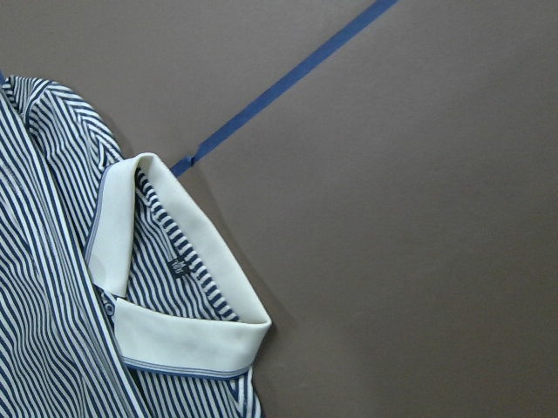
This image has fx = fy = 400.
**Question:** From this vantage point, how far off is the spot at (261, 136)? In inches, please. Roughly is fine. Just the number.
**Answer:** 12

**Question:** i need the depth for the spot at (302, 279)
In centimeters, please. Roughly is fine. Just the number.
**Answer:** 28

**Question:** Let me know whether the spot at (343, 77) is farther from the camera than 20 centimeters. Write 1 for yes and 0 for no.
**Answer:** 1

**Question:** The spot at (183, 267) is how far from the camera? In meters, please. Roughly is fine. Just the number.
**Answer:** 0.30

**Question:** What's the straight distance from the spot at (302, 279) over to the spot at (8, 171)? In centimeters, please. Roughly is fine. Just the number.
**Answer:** 28

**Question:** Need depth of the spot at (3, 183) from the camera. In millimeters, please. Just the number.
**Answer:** 360

